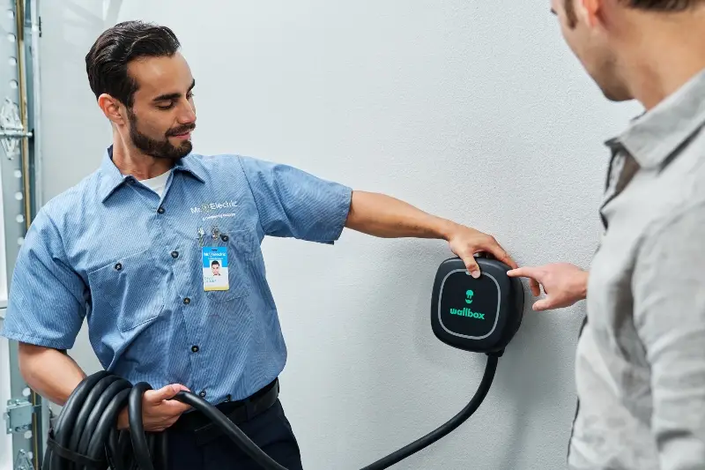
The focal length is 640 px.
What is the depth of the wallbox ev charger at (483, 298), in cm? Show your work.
Endpoints: (480, 254), (480, 352)
Actual span ~ 16.3 cm
Span in pixels = 352 - 254 = 98 px
Distance = focal length * actual span / span in pixels = 640 * 16.3 / 98 = 106.4 cm
